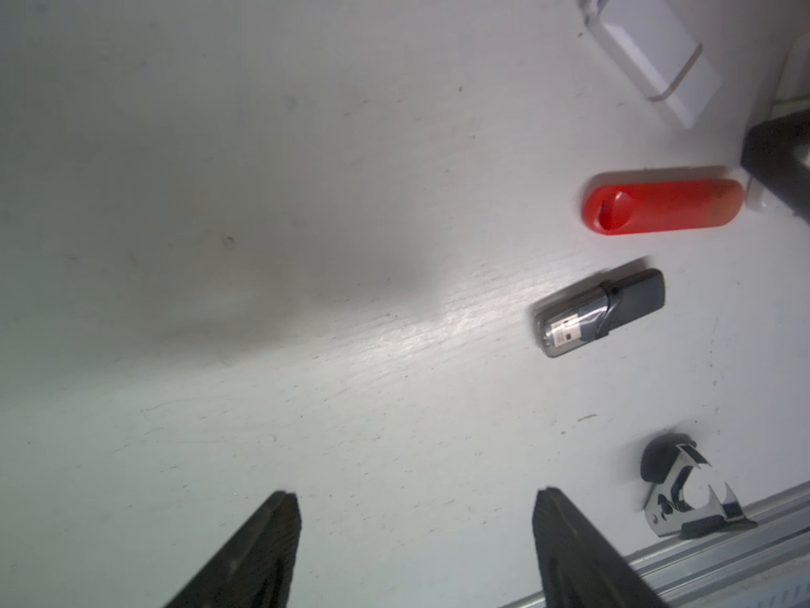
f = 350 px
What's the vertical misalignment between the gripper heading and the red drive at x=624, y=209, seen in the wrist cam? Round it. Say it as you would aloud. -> six centimetres up
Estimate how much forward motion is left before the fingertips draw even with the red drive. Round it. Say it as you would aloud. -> seven centimetres
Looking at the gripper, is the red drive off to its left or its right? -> right
